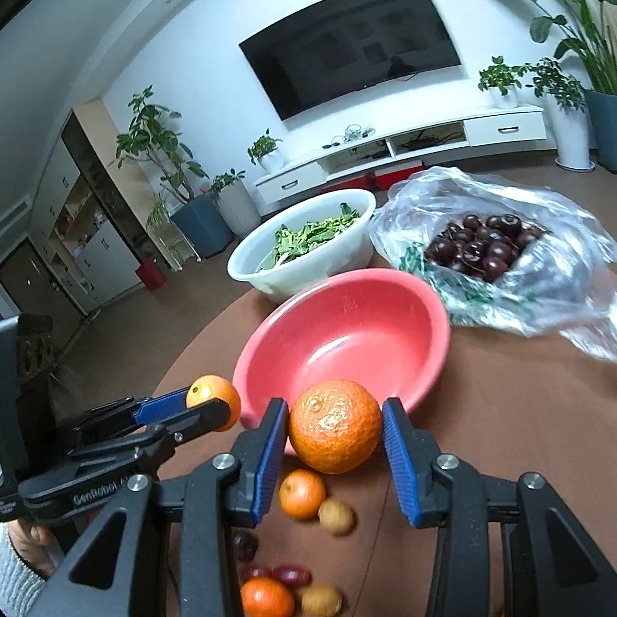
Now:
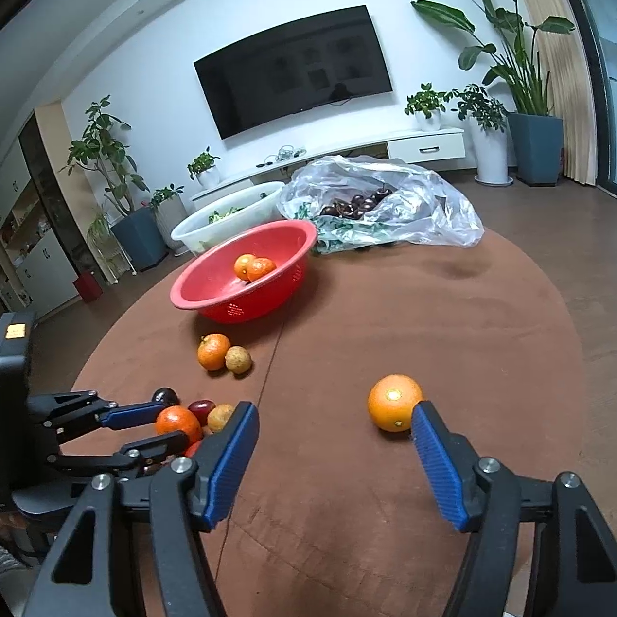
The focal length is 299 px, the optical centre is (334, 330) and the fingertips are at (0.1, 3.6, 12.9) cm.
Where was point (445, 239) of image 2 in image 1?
out of view
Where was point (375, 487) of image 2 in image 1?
out of view
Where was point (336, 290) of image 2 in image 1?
[468, 401]
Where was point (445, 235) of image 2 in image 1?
out of view
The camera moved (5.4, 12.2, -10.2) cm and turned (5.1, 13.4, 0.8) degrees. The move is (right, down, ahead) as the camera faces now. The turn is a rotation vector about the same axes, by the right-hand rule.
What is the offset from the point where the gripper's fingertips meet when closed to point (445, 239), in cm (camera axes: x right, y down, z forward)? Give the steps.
Match in image 1: out of view, so can't triangulate
Depth ≈ 28.9 cm
Right of the camera ≈ 11.6 cm
Down from the camera ≈ -9.6 cm
From the fingertips = (right, down, depth) - fingertips = (11.6, -9.6, 28.9) - (0.1, 3.6, 12.9) = (11.5, -13.2, 16.0) cm
Between the fingers? no
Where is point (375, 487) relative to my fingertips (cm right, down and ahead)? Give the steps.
Match in image 1: out of view, so can't triangulate
Depth ≈ 16.4 cm
Right of the camera ≈ 2.5 cm
Down from the camera ≈ 9.6 cm
From the fingertips = (right, down, depth) - fingertips = (2.5, 9.6, 16.4) - (0.1, 3.6, 12.9) = (2.4, 6.0, 3.5) cm
Between the fingers? no
